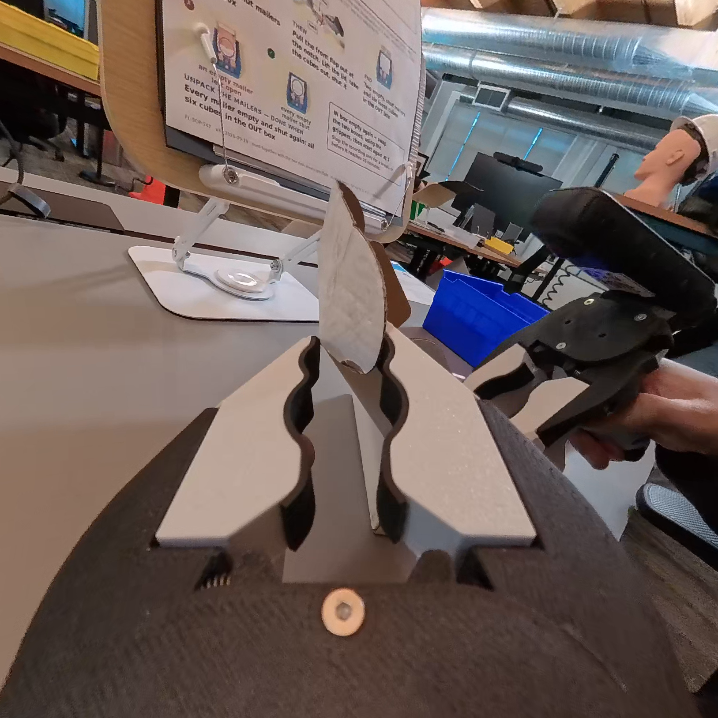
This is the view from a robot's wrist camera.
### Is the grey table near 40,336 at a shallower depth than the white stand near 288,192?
Yes

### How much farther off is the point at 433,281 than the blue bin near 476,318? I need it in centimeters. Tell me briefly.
It's 315.9 cm deeper.

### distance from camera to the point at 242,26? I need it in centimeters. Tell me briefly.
Roughly 27.6 cm.

